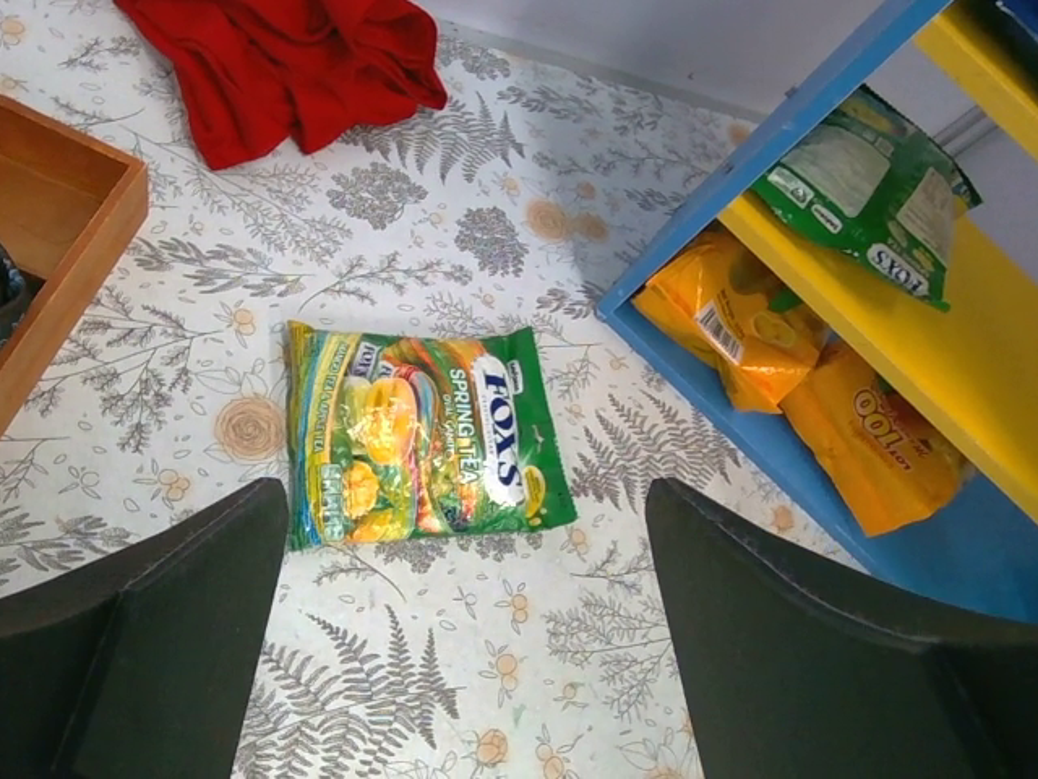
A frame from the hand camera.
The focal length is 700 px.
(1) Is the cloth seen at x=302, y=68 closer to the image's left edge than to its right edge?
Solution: Yes.
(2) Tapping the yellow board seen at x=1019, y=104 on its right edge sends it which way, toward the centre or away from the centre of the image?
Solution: Toward the centre.
